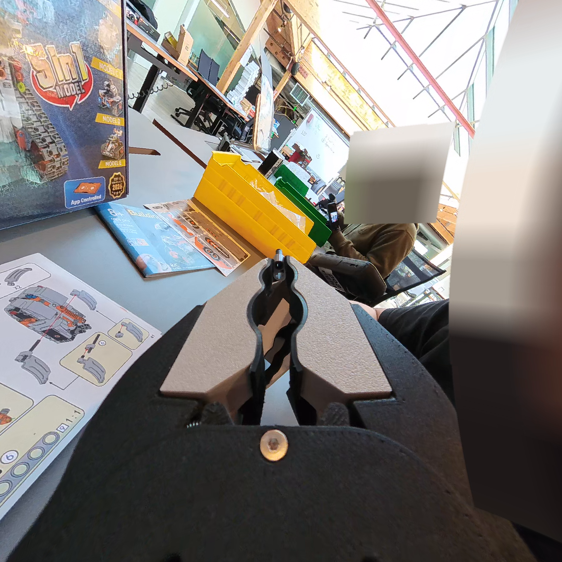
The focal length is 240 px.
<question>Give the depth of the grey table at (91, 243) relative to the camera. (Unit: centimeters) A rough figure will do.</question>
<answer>25 centimeters.</answer>
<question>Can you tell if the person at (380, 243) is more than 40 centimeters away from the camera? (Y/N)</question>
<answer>Y.</answer>
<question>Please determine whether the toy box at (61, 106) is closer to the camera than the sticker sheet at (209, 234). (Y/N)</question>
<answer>Y.</answer>
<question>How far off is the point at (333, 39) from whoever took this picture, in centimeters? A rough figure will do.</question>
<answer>488 centimeters.</answer>
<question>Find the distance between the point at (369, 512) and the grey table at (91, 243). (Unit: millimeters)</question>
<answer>313 millimeters.</answer>
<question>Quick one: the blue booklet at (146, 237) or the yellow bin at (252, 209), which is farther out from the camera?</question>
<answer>The yellow bin.</answer>
